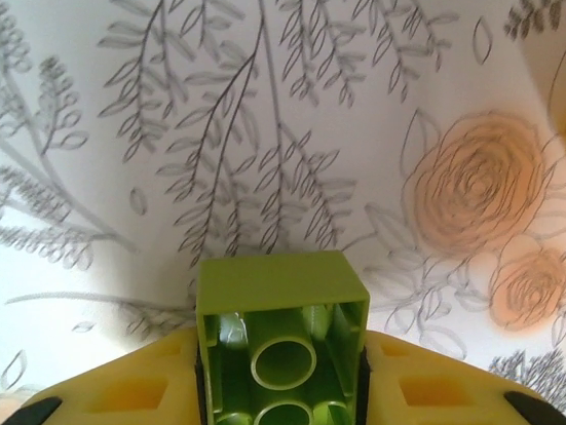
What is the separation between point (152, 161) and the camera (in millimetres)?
83

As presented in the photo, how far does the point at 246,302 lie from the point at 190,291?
0.026m

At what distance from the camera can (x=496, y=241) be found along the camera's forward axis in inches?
4.39

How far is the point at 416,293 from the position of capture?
0.111 metres

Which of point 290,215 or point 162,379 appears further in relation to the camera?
point 290,215

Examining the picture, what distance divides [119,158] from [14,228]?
1.03 inches

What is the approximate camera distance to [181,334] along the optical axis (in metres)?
0.087

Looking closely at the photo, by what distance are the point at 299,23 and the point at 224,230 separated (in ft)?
0.155

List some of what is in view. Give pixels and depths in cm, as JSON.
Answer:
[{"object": "green brick", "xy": [280, 353], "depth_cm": 8.1}]

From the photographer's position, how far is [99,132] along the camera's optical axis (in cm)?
7.8

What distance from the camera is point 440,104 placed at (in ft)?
0.306

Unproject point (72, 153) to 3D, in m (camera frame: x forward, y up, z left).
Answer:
(0.079, 0.012, 0.042)

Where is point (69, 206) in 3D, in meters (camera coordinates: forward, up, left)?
(0.082, 0.001, 0.045)

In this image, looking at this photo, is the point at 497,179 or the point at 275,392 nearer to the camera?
the point at 275,392

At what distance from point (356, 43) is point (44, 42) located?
0.061 m

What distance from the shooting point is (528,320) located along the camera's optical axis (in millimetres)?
126

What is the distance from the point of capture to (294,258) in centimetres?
9.0
